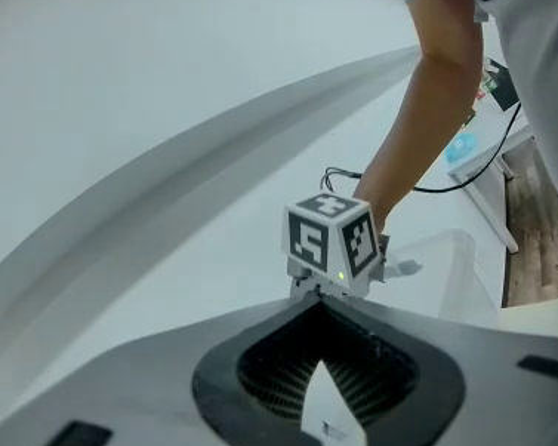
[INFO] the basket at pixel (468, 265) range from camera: 19.4 cm.
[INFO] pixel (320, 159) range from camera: 67.6 cm.
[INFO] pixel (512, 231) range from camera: 101.1 cm.
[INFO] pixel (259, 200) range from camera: 58.8 cm.
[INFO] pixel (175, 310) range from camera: 47.7 cm.
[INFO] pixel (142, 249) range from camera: 48.1 cm.
